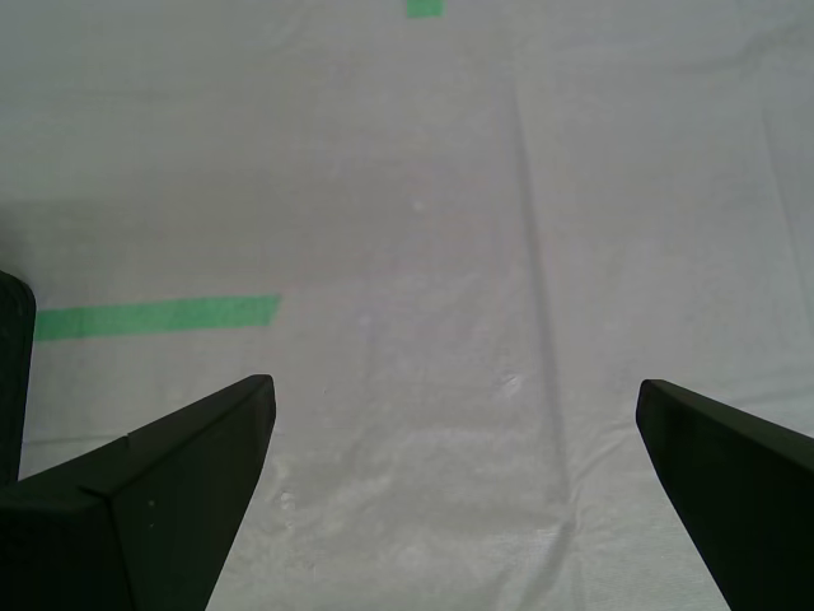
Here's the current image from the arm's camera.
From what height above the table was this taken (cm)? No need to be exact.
30 cm.

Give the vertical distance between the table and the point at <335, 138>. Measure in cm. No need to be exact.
0 cm.

